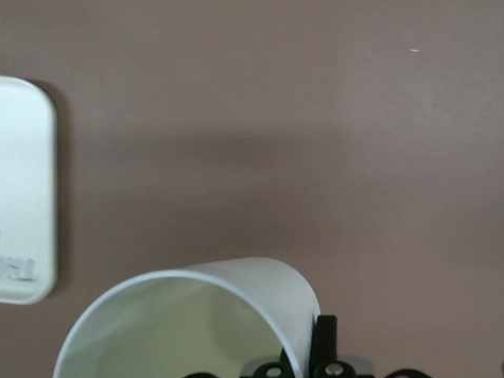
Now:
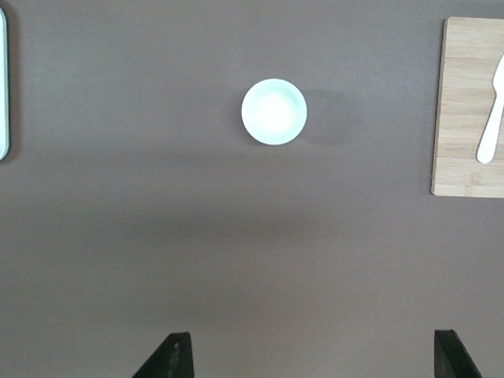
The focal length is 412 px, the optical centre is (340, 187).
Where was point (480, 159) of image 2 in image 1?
out of view
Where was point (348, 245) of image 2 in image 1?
out of view
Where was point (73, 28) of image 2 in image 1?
[141, 116]
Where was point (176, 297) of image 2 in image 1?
out of view
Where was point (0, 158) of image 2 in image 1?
[43, 291]
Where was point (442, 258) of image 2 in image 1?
out of view
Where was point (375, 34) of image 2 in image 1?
out of view
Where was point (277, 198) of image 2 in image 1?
[414, 335]
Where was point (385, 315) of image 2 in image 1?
out of view
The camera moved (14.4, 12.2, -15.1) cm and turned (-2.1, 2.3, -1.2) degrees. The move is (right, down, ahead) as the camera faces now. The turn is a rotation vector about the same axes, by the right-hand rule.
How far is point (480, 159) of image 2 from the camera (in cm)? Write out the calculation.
Match in image 1: out of view, so can't triangulate
Depth by eye ≈ 56.6 cm
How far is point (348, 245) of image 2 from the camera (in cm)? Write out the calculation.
Match in image 1: out of view, so can't triangulate
Depth by eye ≈ 59.4 cm
